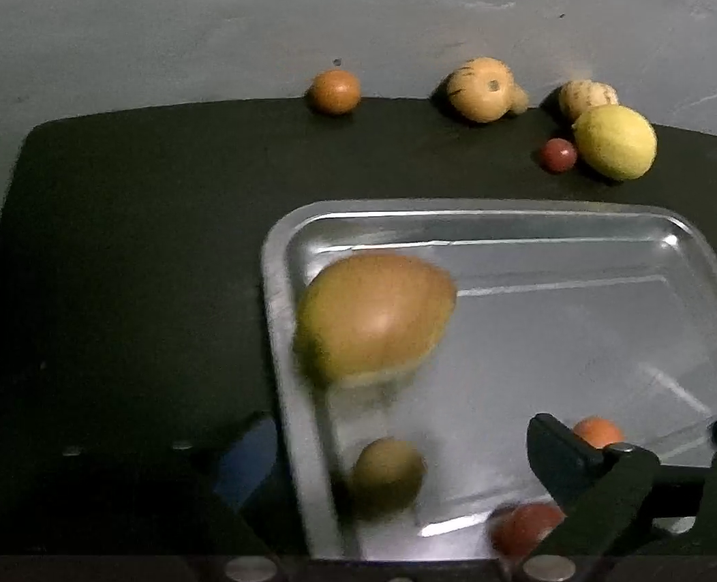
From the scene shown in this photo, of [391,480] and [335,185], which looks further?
[335,185]

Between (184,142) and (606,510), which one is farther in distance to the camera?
(184,142)

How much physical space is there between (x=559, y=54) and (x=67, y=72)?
1.117ft

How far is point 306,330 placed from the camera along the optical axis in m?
0.187

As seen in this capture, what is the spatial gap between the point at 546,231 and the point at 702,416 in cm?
14.0

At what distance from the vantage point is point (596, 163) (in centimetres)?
31.9

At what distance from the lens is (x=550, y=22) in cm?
30.9

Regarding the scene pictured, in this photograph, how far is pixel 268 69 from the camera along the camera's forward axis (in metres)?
0.298

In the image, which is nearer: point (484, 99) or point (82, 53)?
point (82, 53)

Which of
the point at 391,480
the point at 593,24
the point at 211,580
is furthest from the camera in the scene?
the point at 593,24

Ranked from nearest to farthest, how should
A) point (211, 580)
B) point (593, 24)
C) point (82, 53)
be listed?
point (211, 580)
point (82, 53)
point (593, 24)

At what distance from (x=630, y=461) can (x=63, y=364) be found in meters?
0.209

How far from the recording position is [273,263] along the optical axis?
0.223m

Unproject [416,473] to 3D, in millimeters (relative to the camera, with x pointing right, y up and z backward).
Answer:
(21, -67, -178)

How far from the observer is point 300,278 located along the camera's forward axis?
0.763ft

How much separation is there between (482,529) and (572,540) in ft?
0.433

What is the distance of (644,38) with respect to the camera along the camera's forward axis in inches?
12.99

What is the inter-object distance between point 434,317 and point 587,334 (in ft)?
0.358

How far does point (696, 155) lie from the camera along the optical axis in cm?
40.4

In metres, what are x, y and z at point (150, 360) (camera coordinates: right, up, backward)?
(-0.087, -0.028, -0.201)

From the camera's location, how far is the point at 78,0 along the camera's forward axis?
0.722ft

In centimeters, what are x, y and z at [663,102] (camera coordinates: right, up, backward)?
(28.1, 18.1, -39.5)

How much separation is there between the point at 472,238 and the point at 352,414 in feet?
0.398
